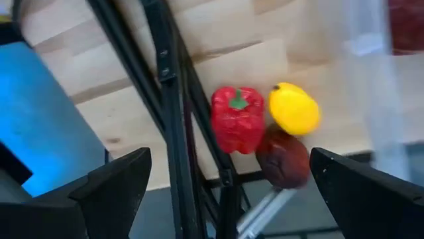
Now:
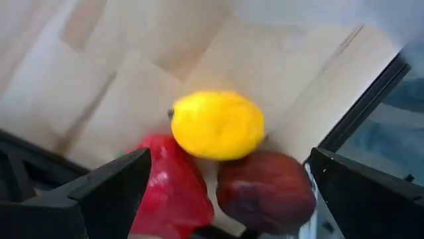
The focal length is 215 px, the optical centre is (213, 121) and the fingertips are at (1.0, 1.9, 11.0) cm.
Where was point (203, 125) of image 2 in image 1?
[293, 107]
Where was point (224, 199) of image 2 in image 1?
[265, 148]
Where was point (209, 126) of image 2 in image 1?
[295, 110]
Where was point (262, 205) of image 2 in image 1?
[282, 165]
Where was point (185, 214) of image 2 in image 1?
[246, 143]
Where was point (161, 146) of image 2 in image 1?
[260, 101]
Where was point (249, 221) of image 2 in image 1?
[267, 168]
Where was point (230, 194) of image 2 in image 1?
[270, 148]
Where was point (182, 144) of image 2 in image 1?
[271, 108]
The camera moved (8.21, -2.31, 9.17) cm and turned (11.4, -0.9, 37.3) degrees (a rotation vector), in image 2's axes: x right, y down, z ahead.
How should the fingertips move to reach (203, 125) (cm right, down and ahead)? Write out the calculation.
Same point in image 1: (293, 107)
Lens distortion: small
Corrected for the turn = (293, 107) rotated by (-11.4, 0.9, -37.3) degrees = (284, 101)
Parallax in x = 284 - 203 = 81 px
Pixels from centre = 284 - 213 = 71 px
Depth = (focal length * move right - pixels from centre * move ahead) / parallax = (215 * 8.21 - 71 * 9.17) / 81 = (1765.15 - 651.07) / 81 = 1114.08 / 81 = 13.8 cm
Right of the camera = (x - centre x) * depth / focal length = (203 - 213) * 13.8 / 215 = -0.6 cm
Down from the camera = (y - centre y) * depth / focal length = (125 - 121) * 13.8 / 215 = 0.3 cm
Offset = (right, down, depth) - fingertips = (-0.6, 0.3, 13.8) - (1.0, 1.9, 11.0) = (-1.6, -1.6, 2.8) cm
Would the fingertips close on that exact spot? no
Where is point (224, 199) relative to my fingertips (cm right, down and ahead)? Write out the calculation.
Same point in image 1: (265, 148)
Lens distortion: small
Corrected for the turn = (265, 148) rotated by (-11.4, 0.9, -37.3) degrees = (290, 150)
Parallax in x = 290 - 224 = 66 px
Pixels from centre = 290 - 213 = 77 px
Depth = (focal length * move right - pixels from centre * move ahead) / parallax = (215 * 8.21 - 77 * 9.17) / 66 = (1765.15 - 706.09) / 66 = 1059.06 / 66 = 16.0 cm
Right of the camera = (x - centre x) * depth / focal length = (224 - 213) * 16.0 / 215 = 0.8 cm
Down from the camera = (y - centre y) * depth / focal length = (199 - 121) * 16.0 / 215 = 5.8 cm
Offset = (right, down, depth) - fingertips = (0.8, 5.8, 16.0) - (1.0, 1.9, 11.0) = (-0.2, 3.9, 5.0) cm
Would the fingertips close on that exact spot? no
